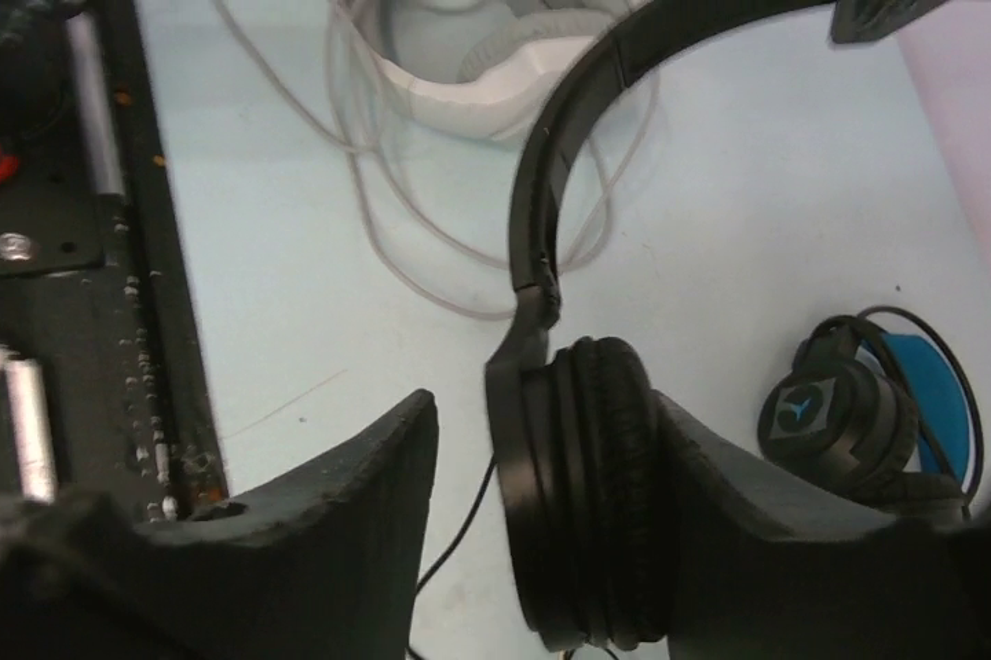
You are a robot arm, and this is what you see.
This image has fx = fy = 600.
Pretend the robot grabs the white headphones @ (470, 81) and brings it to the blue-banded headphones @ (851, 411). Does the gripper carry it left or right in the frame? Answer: right
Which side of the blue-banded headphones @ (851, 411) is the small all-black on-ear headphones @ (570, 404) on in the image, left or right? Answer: left
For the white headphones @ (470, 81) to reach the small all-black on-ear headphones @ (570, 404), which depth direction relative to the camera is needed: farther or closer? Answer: closer
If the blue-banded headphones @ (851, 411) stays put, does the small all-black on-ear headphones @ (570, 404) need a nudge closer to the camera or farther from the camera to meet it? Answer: farther
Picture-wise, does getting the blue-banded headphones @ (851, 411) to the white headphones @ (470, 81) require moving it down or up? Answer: up
